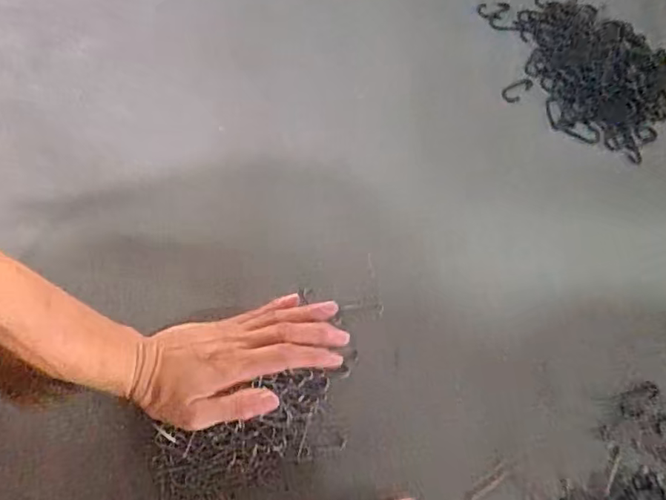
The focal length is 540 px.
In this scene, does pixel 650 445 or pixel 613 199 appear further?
pixel 613 199

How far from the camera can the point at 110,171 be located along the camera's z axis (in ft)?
1.59

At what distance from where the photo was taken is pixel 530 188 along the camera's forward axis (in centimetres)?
50.8

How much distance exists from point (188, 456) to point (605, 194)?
1.381ft

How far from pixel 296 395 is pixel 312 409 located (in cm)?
1.7

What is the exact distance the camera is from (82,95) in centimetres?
51.4

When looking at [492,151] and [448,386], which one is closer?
[448,386]

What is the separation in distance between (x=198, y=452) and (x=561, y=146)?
42.3 centimetres

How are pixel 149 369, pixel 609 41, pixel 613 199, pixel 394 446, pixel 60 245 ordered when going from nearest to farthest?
1. pixel 149 369
2. pixel 394 446
3. pixel 60 245
4. pixel 613 199
5. pixel 609 41

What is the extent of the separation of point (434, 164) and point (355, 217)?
98 millimetres

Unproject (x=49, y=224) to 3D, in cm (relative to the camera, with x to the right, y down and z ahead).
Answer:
(-23.9, -2.2, 45.4)

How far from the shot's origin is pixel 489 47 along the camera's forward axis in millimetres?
567

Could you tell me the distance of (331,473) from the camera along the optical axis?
1.277 ft

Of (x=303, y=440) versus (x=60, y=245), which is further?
(x=60, y=245)

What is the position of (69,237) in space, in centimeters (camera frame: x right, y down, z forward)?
(-22.0, -1.1, 45.0)

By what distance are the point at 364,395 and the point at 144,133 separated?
0.31 metres

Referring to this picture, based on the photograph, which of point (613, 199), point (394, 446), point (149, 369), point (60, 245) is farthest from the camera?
point (613, 199)

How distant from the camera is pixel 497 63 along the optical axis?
1.822ft

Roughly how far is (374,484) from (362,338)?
107 mm

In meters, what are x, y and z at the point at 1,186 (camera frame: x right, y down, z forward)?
(-0.288, -0.055, 0.470)

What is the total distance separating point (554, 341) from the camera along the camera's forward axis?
0.45 metres

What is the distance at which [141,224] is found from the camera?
0.47 m

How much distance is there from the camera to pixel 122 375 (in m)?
0.35
